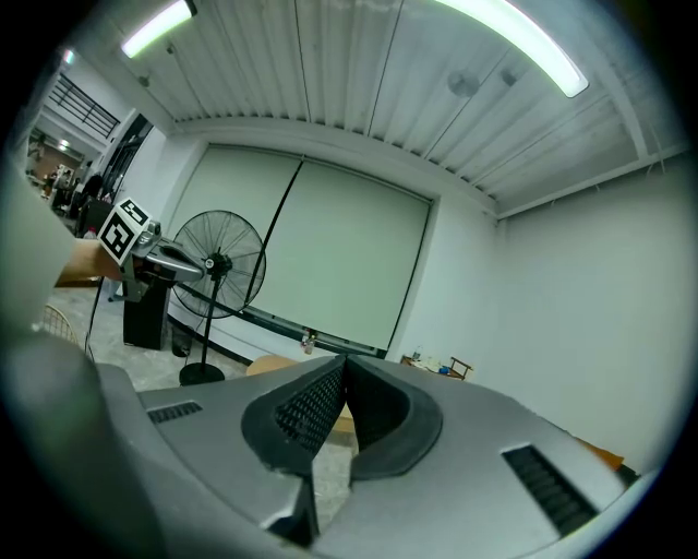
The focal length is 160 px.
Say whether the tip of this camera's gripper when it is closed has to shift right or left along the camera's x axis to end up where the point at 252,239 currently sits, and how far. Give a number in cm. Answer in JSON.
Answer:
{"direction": "left", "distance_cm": 65.5}

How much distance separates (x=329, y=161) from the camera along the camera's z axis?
181.4cm

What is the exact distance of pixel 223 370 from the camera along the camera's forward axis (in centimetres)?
129.0

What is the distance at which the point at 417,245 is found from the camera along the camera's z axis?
188.9cm

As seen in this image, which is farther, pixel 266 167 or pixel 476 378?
pixel 266 167

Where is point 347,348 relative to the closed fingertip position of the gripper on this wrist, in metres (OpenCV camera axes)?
(-0.016, 0.835, 1.832)

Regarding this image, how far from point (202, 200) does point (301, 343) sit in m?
2.35

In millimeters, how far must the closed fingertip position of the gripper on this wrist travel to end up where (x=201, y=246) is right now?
1453

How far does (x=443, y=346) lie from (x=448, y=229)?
1353 millimetres

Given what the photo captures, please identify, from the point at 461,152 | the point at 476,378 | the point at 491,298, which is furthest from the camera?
the point at 491,298

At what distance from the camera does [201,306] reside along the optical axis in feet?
3.38

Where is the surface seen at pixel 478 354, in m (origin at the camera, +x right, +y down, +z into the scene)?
(1.544, 0.925, 1.568)

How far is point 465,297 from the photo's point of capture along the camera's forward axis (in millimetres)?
1697

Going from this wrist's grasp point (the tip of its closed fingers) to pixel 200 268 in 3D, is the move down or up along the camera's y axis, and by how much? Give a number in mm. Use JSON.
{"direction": "up", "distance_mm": 70}

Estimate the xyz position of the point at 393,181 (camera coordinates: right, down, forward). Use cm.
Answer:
(54.9, -118.9, 185.3)

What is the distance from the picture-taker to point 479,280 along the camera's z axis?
1718 millimetres

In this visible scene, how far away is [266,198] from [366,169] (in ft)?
4.15

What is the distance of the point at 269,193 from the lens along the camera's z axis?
1.77 meters

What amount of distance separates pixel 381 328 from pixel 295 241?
1.39 m

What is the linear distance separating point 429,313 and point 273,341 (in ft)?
5.68

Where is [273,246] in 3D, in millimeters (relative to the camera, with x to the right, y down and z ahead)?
(-865, -351, 1760)

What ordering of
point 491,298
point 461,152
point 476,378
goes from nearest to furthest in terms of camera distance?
1. point 461,152
2. point 476,378
3. point 491,298

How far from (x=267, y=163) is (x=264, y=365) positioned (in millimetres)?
2305

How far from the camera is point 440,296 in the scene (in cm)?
167.5

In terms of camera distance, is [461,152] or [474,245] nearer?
[461,152]

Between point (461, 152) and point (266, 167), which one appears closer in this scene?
point (461, 152)

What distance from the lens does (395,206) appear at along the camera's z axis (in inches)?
74.01
